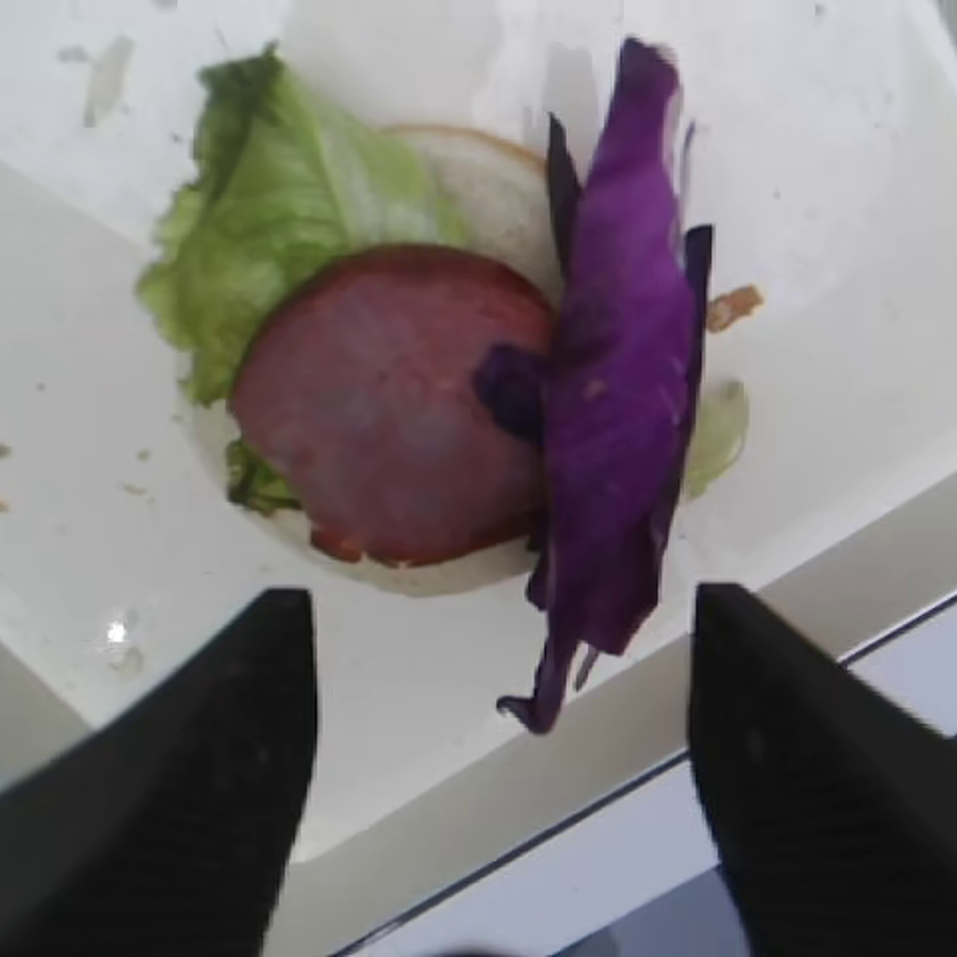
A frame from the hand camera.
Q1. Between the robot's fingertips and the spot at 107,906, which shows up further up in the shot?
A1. the robot's fingertips

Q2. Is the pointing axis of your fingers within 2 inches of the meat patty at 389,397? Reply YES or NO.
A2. YES

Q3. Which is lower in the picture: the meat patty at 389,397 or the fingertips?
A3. the fingertips

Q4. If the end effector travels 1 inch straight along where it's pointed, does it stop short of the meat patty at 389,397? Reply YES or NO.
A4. YES

